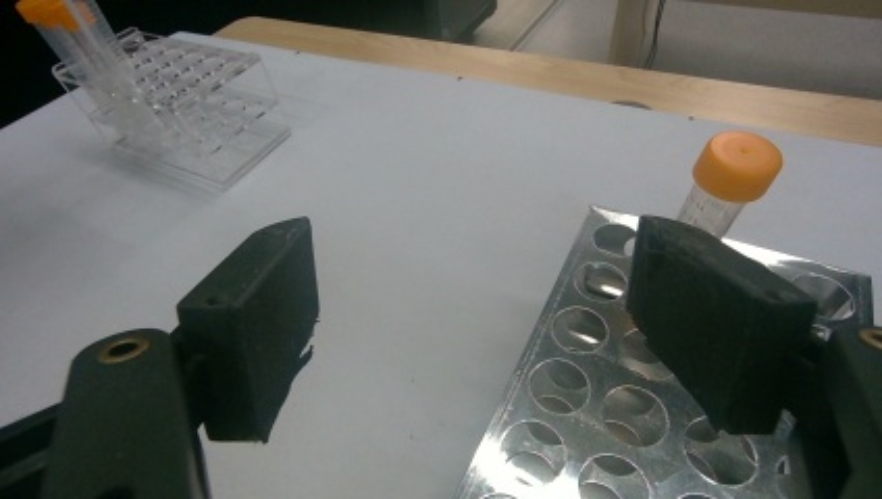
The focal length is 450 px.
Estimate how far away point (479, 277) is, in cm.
27.1
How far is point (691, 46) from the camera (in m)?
1.748
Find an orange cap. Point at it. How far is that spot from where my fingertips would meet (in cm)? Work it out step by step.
Where the fingertips would meet: at (476, 275), depth ~ 11.2 cm
Orange cap: at (739, 161), depth ~ 13.0 cm
Forward = object depth - fingertip depth = 13.0 - 11.2 = 1.8 cm
Right of the fingertips ~ 7.7 cm
Down from the fingertips ~ -3.2 cm
Straight-line distance = sqrt(forward**2 + right**2 + down**2) = sqrt(1.8**2 + 7.7**2 + (-3.2)**2) = 8.5 cm
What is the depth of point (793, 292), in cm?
7.0
